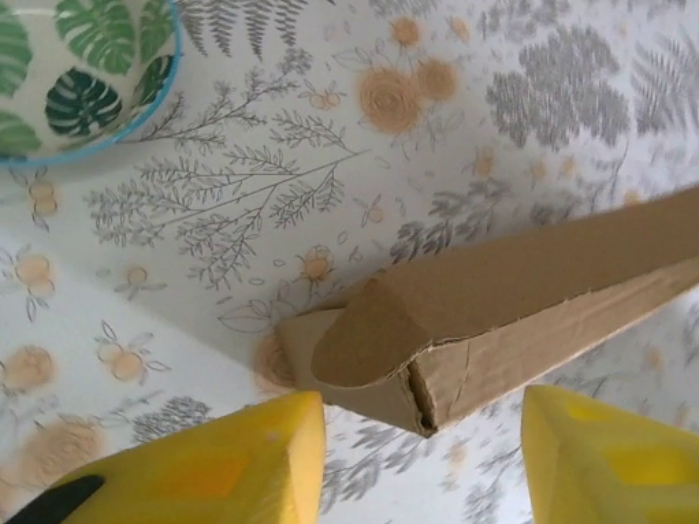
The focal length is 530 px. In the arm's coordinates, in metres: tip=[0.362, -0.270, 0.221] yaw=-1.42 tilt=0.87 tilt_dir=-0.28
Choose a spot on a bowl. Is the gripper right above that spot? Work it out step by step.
Bowl: at (55, 41)
Going straight down, the gripper lands at: (246, 402)
Error right in the picture ≈ -0.108 m
Error up in the picture ≈ 0.168 m
Picture right, in the arm's axes = (cos(yaw), sin(yaw)) = (cos(-1.42), sin(-1.42)) = (0.150, -0.989)
Picture up, in the arm's axes = (-sin(yaw), cos(yaw)) = (0.989, 0.150)
Move = error right × picture right + error up × picture up = -0.108 × (0.150, -0.989) + 0.168 × (0.989, 0.150) = (0.150, 0.132) m
Target = tip + move = (0.362, -0.270) + (0.150, 0.132) = (0.512, -0.138) m
Length of the move = √(0.150² + 0.132²) = 0.200 m
Lined up (within 0.02 m)? 0.200 ≥ 0.02, so no
